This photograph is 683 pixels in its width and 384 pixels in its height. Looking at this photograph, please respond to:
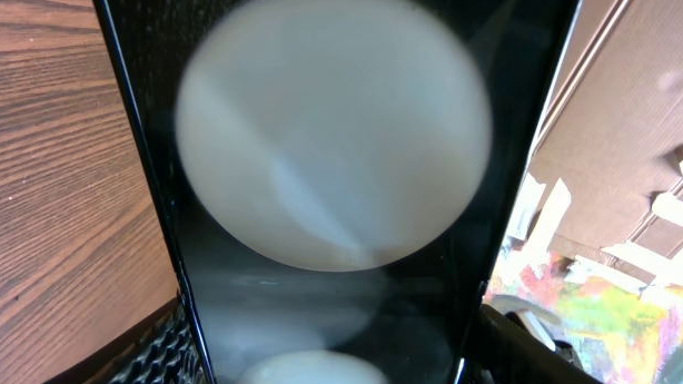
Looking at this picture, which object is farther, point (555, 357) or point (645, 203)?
point (645, 203)

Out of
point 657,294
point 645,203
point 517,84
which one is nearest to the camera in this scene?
point 517,84

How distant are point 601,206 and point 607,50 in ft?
1.16

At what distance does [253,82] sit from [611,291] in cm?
116.9

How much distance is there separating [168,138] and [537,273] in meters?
1.10

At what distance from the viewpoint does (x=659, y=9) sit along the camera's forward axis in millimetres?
657

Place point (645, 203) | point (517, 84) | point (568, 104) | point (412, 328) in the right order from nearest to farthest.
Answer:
point (517, 84)
point (412, 328)
point (568, 104)
point (645, 203)

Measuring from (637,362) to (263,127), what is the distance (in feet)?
4.49

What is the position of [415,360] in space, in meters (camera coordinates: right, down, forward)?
(0.020, 0.045, 0.096)

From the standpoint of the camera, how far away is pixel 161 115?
0.06 meters

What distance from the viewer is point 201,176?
0.07m

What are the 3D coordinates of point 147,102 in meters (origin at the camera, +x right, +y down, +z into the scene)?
(-0.033, -0.015, 0.061)

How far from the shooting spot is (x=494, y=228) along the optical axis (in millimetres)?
76

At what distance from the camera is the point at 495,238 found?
0.252 ft

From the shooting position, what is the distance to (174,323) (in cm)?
7.8

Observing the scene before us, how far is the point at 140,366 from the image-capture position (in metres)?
0.07

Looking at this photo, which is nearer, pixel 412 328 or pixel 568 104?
pixel 412 328

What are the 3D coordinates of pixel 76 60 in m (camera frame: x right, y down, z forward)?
(-0.126, -0.063, 0.169)

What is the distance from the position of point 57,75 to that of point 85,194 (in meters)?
0.07

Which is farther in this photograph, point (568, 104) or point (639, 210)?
point (639, 210)

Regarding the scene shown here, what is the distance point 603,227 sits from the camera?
869 mm

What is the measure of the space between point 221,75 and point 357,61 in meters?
0.02

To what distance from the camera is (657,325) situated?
95.0 centimetres
